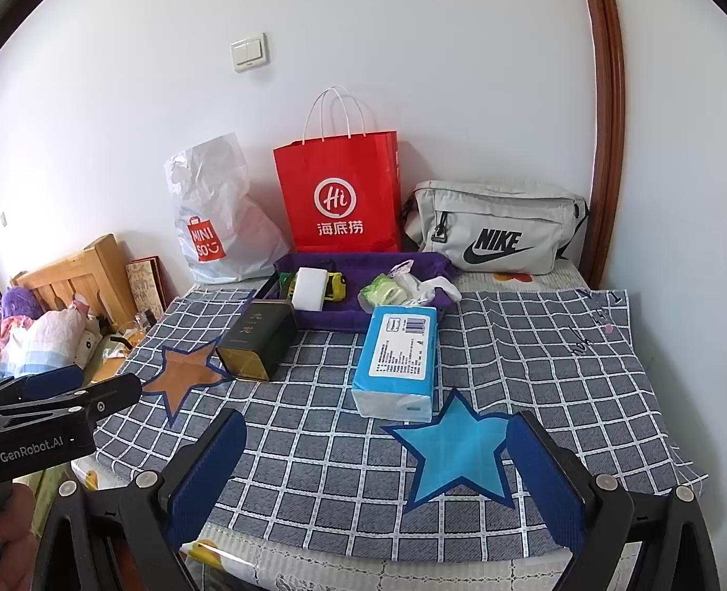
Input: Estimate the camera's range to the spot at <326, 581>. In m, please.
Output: 0.212 m
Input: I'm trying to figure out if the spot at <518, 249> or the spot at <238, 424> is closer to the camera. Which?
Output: the spot at <238, 424>
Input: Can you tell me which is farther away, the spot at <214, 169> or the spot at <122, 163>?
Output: the spot at <122, 163>
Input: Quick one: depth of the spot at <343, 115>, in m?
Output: 0.637 m
